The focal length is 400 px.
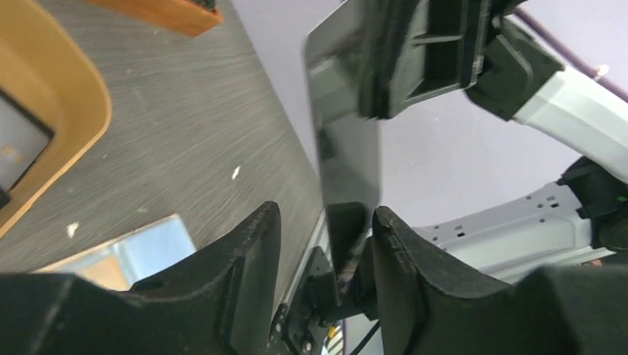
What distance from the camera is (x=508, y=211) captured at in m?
0.443

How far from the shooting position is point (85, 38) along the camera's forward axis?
0.331 meters

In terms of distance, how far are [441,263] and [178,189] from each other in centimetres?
32.3

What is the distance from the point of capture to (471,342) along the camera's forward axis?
0.051 metres

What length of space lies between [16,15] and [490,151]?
69.7cm

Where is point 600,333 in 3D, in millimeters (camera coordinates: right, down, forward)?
(23, 12, 31)

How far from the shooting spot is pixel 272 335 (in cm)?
42.5

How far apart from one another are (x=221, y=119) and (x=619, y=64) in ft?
2.063

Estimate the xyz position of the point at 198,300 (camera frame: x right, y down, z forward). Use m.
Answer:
(-0.016, 0.018, 0.058)

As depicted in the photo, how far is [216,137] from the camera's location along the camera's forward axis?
0.471 metres

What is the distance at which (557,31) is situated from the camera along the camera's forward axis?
0.611m

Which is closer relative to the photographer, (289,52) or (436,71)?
(436,71)

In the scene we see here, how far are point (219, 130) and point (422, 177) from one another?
43.1 centimetres

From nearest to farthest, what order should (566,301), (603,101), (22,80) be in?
(566,301), (22,80), (603,101)

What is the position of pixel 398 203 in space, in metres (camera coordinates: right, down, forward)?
(0.170, 0.052, 0.789)

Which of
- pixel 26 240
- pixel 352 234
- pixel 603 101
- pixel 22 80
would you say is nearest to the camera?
pixel 352 234

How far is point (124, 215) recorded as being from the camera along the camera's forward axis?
303 millimetres

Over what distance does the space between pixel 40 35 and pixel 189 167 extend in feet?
0.583

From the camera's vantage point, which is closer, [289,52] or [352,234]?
[352,234]

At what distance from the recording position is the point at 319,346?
0.489 meters

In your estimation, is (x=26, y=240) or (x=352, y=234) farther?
(x=26, y=240)

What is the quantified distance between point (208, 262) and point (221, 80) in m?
0.482

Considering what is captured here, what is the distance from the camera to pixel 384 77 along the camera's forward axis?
12.9 cm
